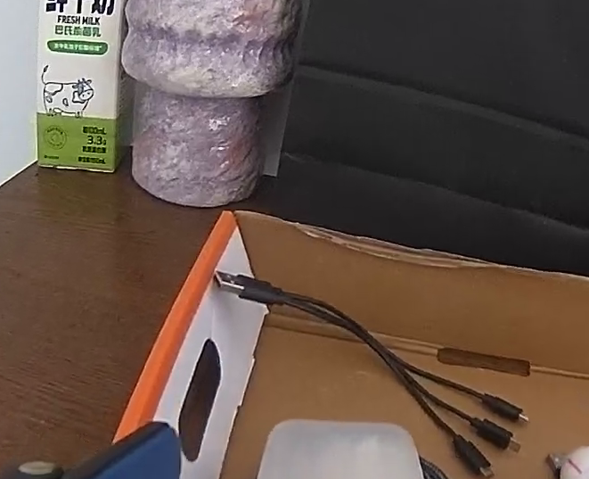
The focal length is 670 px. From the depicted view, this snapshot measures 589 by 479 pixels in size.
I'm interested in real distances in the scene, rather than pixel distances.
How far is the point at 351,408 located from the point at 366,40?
9.48 inches

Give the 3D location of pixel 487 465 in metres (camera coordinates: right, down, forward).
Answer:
(0.097, 0.115, 0.316)

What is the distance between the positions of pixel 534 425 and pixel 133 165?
372 mm

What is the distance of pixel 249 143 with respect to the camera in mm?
523

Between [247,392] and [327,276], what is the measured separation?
82 mm

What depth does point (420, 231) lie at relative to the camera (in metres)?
0.479

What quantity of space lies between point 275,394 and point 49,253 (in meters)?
0.201

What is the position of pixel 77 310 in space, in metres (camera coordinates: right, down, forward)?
(-0.135, 0.043, 0.395)

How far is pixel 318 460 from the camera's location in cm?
24.0

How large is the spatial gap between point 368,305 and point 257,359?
2.85 inches

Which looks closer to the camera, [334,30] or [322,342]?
[322,342]

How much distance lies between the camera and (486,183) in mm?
452

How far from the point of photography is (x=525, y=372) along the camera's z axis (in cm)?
38.8

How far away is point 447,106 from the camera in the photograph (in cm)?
43.7

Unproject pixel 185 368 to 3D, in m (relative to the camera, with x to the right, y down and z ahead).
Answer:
(-0.047, 0.054, 0.279)

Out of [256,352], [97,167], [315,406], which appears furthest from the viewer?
[97,167]

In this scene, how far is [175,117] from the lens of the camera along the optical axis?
497mm

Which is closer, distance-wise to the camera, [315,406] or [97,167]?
[315,406]

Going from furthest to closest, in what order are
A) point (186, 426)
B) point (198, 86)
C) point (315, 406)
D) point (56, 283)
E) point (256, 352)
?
1. point (198, 86)
2. point (56, 283)
3. point (256, 352)
4. point (315, 406)
5. point (186, 426)

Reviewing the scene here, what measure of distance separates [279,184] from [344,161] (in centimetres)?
5.1

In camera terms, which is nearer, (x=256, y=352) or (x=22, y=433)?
(x=22, y=433)

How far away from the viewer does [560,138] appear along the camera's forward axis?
42.2cm

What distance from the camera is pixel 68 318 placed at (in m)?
0.388
